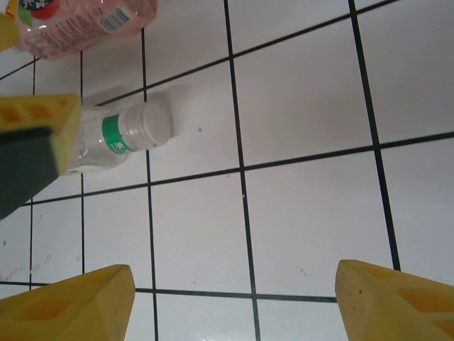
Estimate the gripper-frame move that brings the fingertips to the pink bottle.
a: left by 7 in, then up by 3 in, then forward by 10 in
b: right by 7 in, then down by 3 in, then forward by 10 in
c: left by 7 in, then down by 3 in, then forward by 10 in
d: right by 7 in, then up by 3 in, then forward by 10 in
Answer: a
